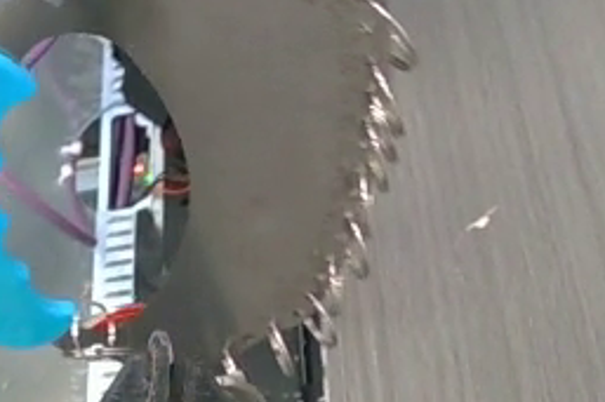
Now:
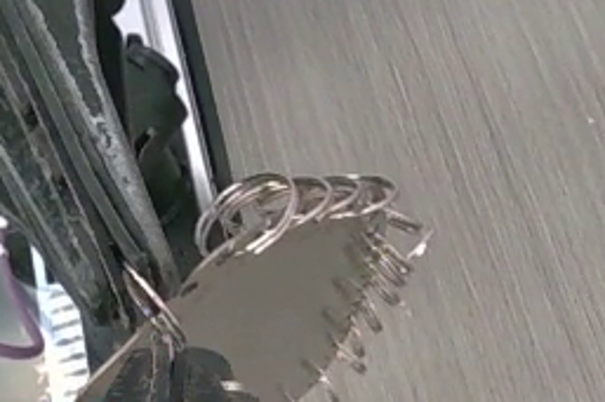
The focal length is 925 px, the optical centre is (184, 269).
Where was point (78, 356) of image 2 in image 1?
[125, 277]
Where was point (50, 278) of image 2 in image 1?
[111, 201]
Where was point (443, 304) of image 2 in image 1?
[498, 275]
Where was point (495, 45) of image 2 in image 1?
[584, 50]
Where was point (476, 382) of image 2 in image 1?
[521, 352]
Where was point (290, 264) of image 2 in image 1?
moved
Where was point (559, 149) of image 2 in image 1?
out of view
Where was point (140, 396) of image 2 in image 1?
on the gripper
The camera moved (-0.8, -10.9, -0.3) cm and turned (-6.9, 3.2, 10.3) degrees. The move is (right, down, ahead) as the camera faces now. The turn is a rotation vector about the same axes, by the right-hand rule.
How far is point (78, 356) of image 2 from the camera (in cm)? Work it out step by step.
In image 1: (125, 277)
Lens distortion: small
With the camera's turn undone = (125, 277) rotated by (6.9, -3.2, -10.3) degrees = (65, 181)
Parallax in y = 181 - 356 = -175 px
Pixels from centre = 181 - 269 = -88 px
Depth = (focal length * move down - pixels from centre * move ahead) / parallax = (925 * (-10.9) - (-88) * (-0.3)) / (-175) = (-10082.5 - 26.4) / (-175) = -10108.9 / (-175) = 57.8 cm
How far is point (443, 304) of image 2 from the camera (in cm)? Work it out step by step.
In image 1: (498, 275)
Lens distortion: small
With the camera's turn undone = (498, 275) rotated by (6.9, -3.2, -10.3) degrees = (431, 113)
Parallax in y = 113 - 304 = -191 px
Pixels from centre = 113 - 269 = -156 px
Depth = (focal length * move down - pixels from centre * move ahead) / parallax = (925 * (-10.9) - (-156) * (-0.3)) / (-191) = (-10082.5 - 46.8) / (-191) = -10129.3 / (-191) = 53.0 cm
